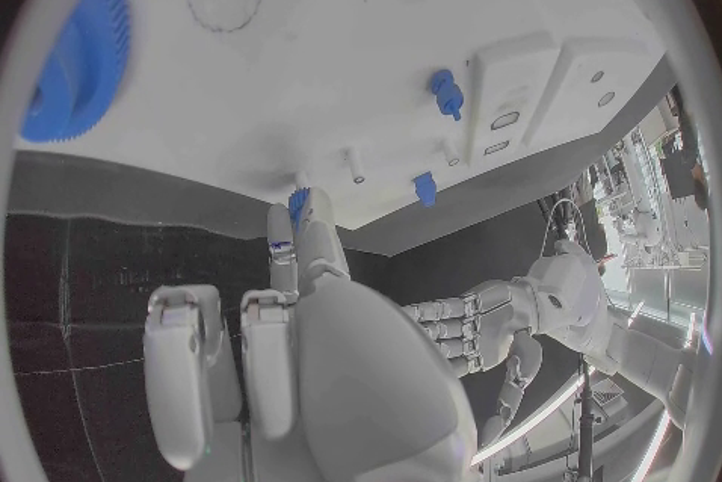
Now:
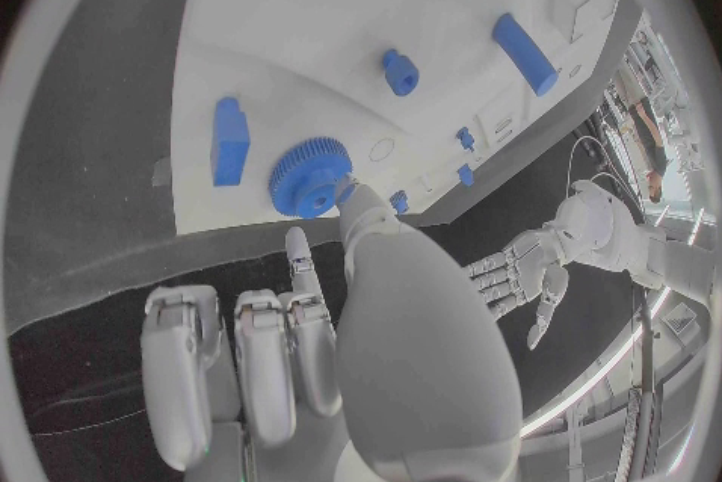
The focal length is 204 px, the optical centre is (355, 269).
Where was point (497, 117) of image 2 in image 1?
[508, 97]
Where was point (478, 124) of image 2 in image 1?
[477, 93]
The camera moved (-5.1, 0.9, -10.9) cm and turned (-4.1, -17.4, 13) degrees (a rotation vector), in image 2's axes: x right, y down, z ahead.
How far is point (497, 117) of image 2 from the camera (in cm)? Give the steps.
Same point in image 1: (508, 97)
Lens distortion: too large to triangulate
Depth ~ 16.6 cm
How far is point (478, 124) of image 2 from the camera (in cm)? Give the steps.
Same point in image 1: (477, 93)
Lens distortion: too large to triangulate
Depth ~ 17.7 cm
